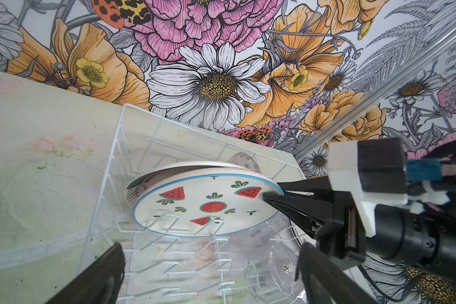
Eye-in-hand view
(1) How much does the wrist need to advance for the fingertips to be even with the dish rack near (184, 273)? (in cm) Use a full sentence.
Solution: The axial distance from the jaws to the dish rack near (184, 273) is 12 cm.
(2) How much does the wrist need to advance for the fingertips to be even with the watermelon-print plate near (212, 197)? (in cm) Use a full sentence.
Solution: The axial distance from the jaws to the watermelon-print plate near (212, 197) is 12 cm.
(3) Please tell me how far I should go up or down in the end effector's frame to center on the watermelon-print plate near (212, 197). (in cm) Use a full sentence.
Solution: In the gripper's frame, the vertical correction needed to align with the watermelon-print plate near (212, 197) is 6 cm down.
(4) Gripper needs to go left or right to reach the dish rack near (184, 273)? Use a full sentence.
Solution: The side of the gripper that the dish rack near (184, 273) is on is the left.
